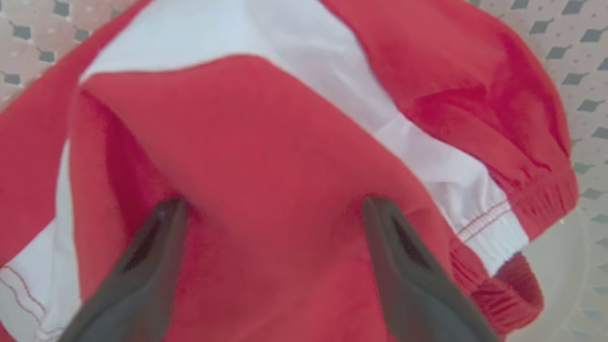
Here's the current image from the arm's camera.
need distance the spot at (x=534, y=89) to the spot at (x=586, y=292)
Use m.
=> 0.088
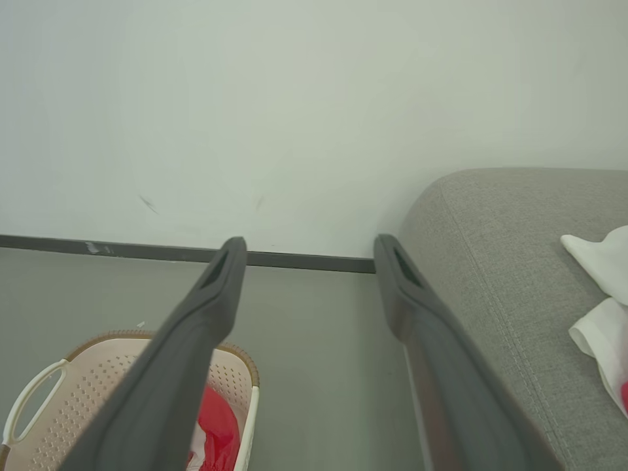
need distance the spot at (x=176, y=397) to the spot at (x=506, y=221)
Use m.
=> 0.403
